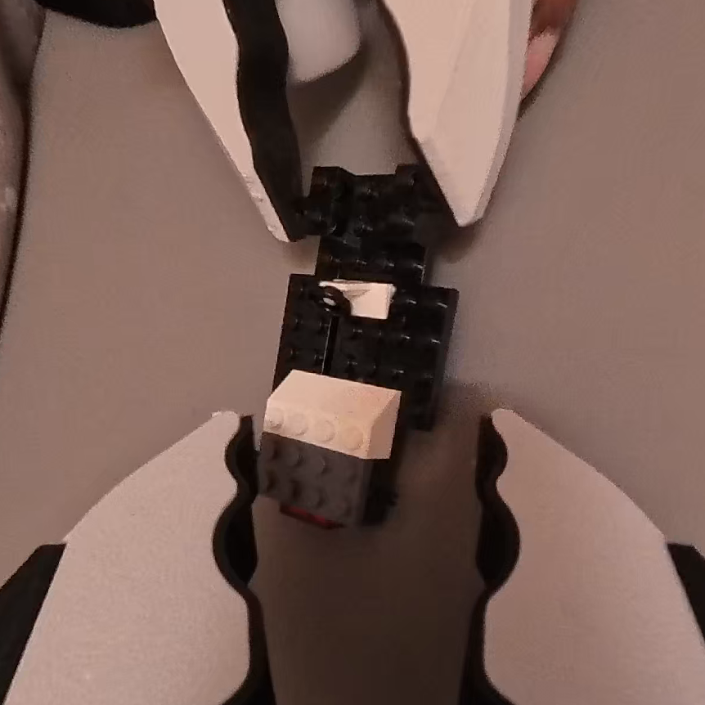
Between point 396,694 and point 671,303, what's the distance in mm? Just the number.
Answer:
106
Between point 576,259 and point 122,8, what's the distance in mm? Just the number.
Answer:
217
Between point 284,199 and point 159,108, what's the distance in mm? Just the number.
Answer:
121
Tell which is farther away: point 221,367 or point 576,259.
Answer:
point 221,367
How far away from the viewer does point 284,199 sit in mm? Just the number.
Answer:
169
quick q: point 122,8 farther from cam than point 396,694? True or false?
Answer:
True
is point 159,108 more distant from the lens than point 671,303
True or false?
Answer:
True
